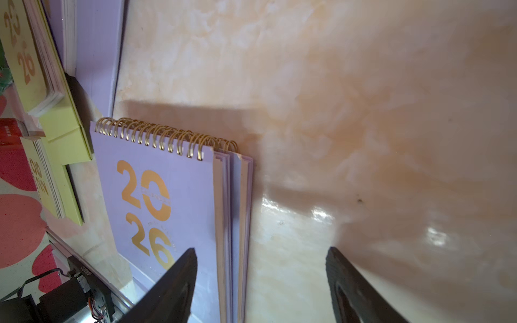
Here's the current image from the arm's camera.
To line the hand up with the lilac cover at (185,174), how far left or right, and how far up or down?
(A) 4.5 centimeters right and 3.1 centimeters up
(B) 4.5 centimeters left and 3.1 centimeters down
(C) 4.5 centimeters right and 3.1 centimeters down
(D) 4.5 centimeters left and 3.1 centimeters up
Answer: D
What advance is still needed to bring the fingertips level with the lilac cover at (185,174)?
(A) 2.9 centimeters
(B) 4.6 centimeters
(C) 7.2 centimeters
Answer: A
